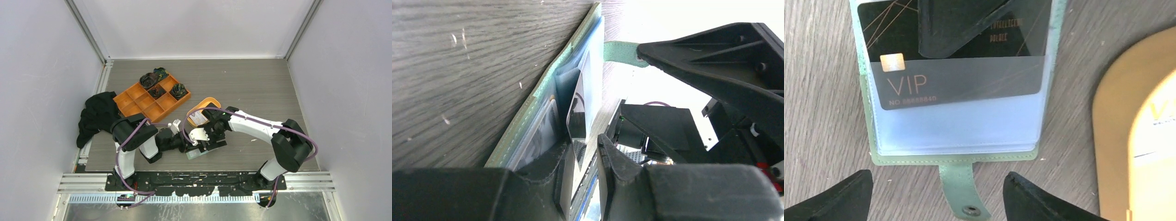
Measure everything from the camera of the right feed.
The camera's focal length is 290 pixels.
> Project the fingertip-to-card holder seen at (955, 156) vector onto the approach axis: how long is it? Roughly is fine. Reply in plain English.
24 millimetres more.
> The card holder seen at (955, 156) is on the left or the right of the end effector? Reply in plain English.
For the card holder seen at (955, 156), it's right.
